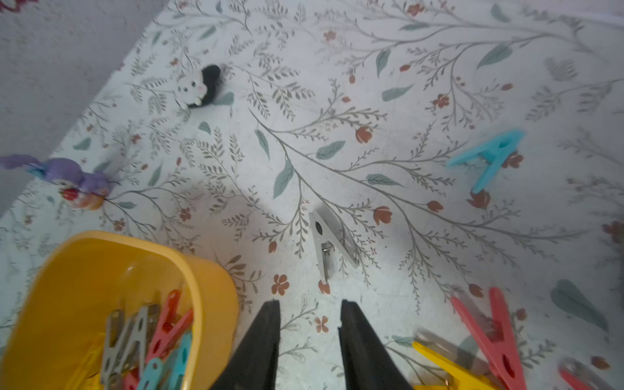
[INFO] left-right and up-down from the tool axis to the yellow clothespin @ (448, 368): 3.5 inches right, then 2.8 inches down
[INFO] fingertip plane to the grey clothespin @ (329, 243): 3.5 inches
[INFO] lateral move to align with the panda toy @ (197, 86): 5.1 inches left
[INFO] fingertip advance needed to reach the teal clothespin @ (489, 158): 4.0 inches
